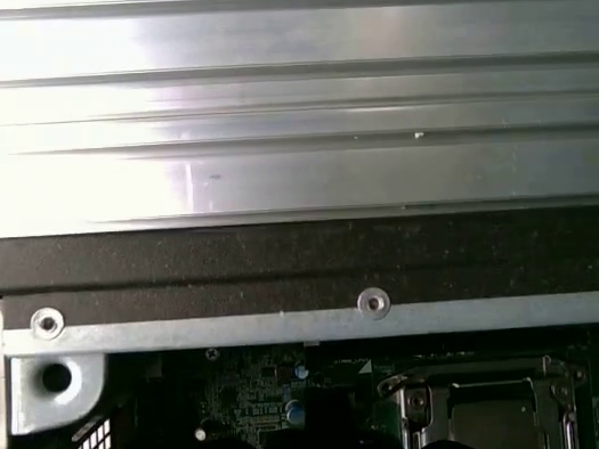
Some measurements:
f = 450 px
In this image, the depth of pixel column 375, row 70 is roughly 25.1 centimetres.
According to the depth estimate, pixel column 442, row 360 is 21.7 centimetres from the camera.
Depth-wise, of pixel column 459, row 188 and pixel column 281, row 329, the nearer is pixel column 281, row 329.
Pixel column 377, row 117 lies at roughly 25.2 centimetres from the camera.
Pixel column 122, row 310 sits 6.8 centimetres from the camera.
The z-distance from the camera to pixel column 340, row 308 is 7.0 centimetres.
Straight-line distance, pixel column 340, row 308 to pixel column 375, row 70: 21.0 centimetres.
